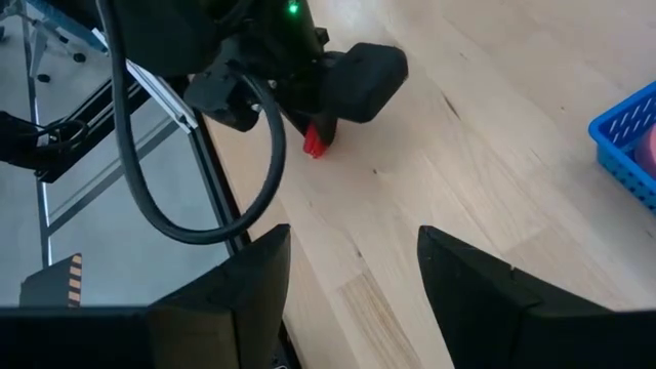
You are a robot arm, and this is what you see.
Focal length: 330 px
Query: How far do you reckon the spot at pixel column 132, row 262 is from the spot at pixel column 356, row 323?
(a) 91.0 centimetres
(b) 159.5 centimetres
Result: b
Query: Could you estimate how far the spot at pixel column 132, row 262 is from the camera?
(a) 154.9 centimetres
(b) 26.5 centimetres
(c) 86.0 centimetres
(d) 47.8 centimetres
Result: a
Query: Measure the straight-line distance from the spot at pixel column 159, row 180 to the spot at pixel column 109, row 259.
(a) 151.7 centimetres
(b) 50.0 centimetres
(c) 87.1 centimetres
Result: a
Query: how far away is the spot at pixel column 159, row 180 from the camera in this shot
(a) 20.0 centimetres
(b) 29.2 centimetres
(c) 42.5 centimetres
Result: c
